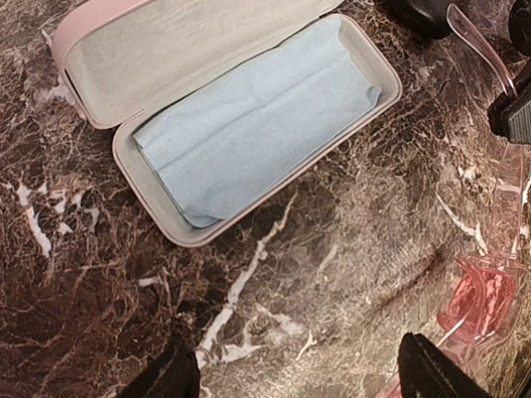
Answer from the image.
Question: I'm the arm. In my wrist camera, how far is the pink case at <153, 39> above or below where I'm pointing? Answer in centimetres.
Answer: up: 8.5

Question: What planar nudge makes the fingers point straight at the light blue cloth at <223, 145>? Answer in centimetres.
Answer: left: 3.7 / up: 3.0

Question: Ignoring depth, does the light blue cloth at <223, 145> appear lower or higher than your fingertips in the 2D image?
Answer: higher

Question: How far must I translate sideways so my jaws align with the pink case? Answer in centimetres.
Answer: left: 6.1

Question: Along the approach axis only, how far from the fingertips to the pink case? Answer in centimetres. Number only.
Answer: 8.0

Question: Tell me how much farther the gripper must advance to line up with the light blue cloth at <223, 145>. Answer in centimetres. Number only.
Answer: 9.9

